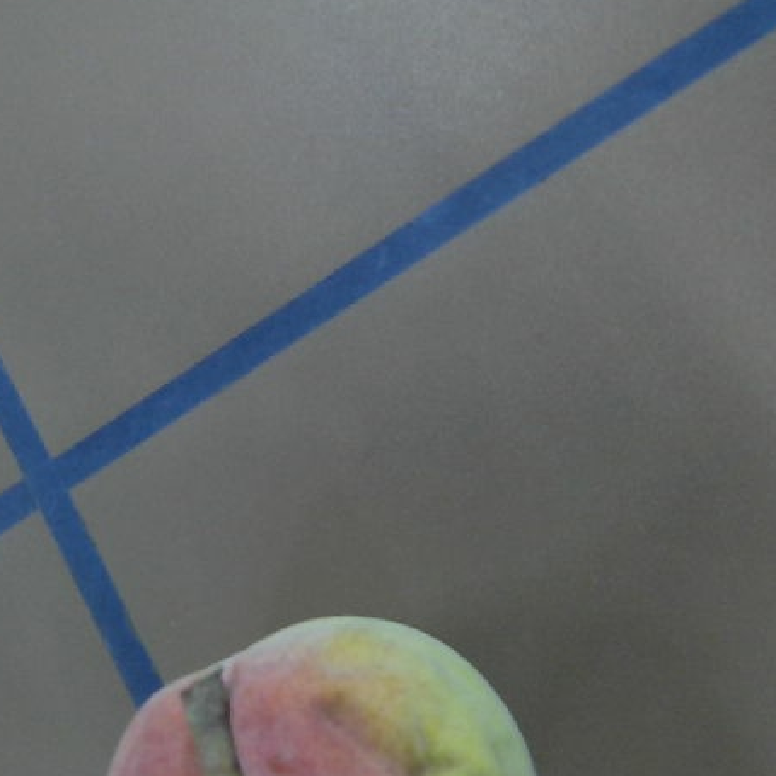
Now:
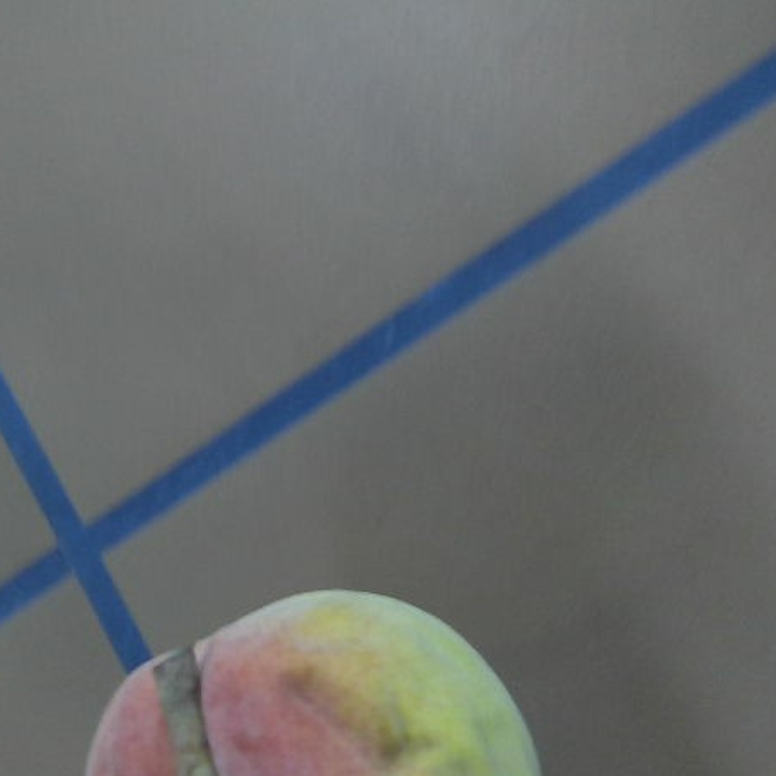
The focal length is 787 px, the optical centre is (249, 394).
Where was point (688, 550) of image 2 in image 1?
[694, 485]
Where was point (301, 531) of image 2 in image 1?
[281, 464]
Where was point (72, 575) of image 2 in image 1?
[37, 509]
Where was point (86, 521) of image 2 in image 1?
[54, 453]
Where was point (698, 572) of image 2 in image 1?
[704, 509]
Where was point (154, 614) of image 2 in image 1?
[122, 553]
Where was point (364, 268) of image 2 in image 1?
[358, 188]
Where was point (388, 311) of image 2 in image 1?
[381, 233]
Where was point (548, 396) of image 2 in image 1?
[548, 322]
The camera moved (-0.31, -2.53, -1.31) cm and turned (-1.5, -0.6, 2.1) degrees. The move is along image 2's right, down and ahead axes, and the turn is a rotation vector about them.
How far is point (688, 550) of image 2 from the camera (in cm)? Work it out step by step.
In image 1: (694, 485)
Lens distortion: small
Without the rotation = (694, 485) rotated by (1.5, 0.6, -2.1) degrees = (707, 448)
Parallax in y = 448 - 550 = -102 px
Pixels from centre = 448 - 394 = 54 px
Depth = (focal length * move down - pixels from centre * move ahead) / parallax = (787 * (-2.53) - 54 * (-1.31)) / (-102) = (-1991.11 - (-70.74)) / (-102) = -1920.37 / (-102) = 18.8 cm
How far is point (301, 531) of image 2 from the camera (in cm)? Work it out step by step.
In image 1: (281, 464)
Lens distortion: small
Without the rotation = (281, 464) rotated by (1.5, 0.6, -2.1) degrees = (291, 442)
Parallax in y = 442 - 531 = -89 px
Pixels from centre = 442 - 394 = 48 px
Depth = (focal length * move down - pixels from centre * move ahead) / parallax = (787 * (-2.53) - 48 * (-1.31)) / (-89) = (-1991.11 - (-62.88)) / (-89) = -1928.23 / (-89) = 21.7 cm
